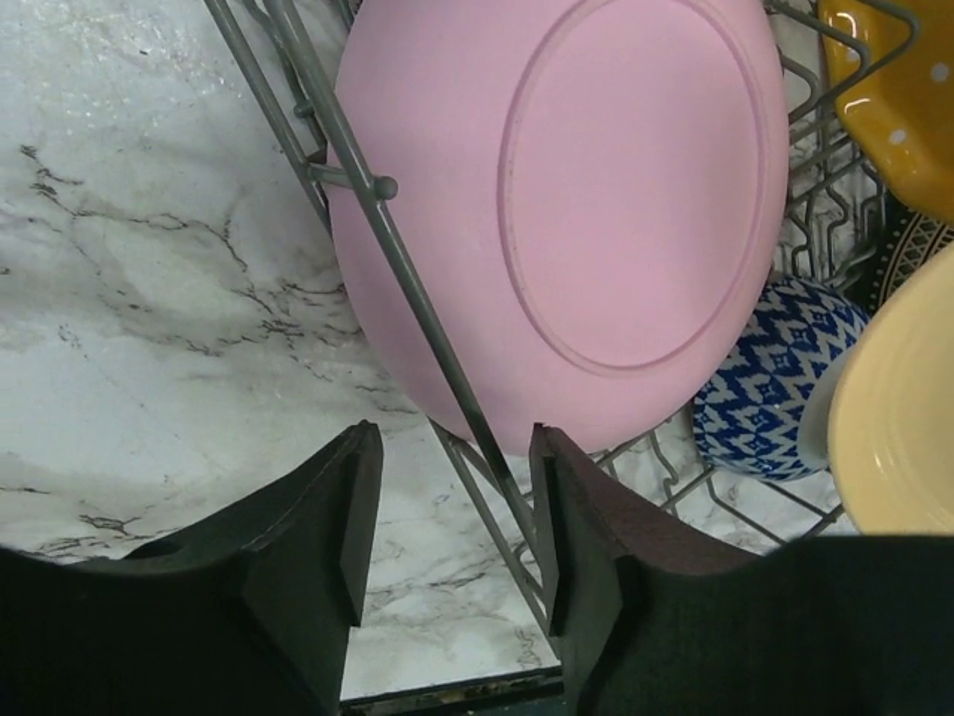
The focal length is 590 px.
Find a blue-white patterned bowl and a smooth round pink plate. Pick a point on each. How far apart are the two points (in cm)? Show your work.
Blue-white patterned bowl: pixel (760, 410), depth ≈ 28.1 cm
Smooth round pink plate: pixel (585, 152), depth ≈ 17.1 cm
Offset in the image plane ≈ 13.4 cm
Depth offset = 28.1 − 17.1 = 11.0 cm
Straight-line distance = √(offset in the image plane² + depth offset²) = √(13.4² + 11.0²) = 17.3 cm
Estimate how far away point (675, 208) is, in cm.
19.7
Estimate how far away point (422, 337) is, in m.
0.168
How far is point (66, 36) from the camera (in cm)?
15.5
